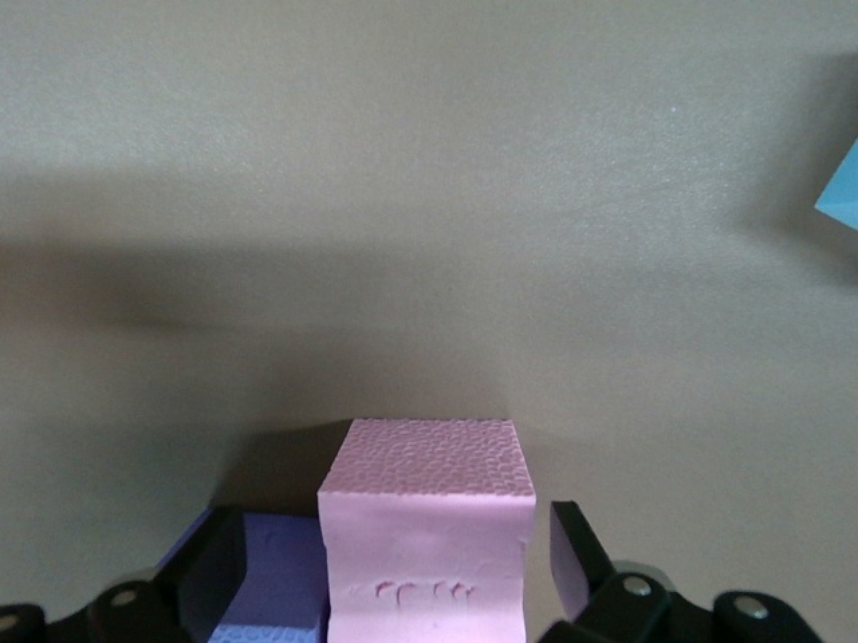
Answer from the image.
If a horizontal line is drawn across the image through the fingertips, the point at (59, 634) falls below it.
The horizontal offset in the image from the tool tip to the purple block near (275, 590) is 4 cm to the left.
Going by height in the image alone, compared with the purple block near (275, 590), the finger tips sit higher.
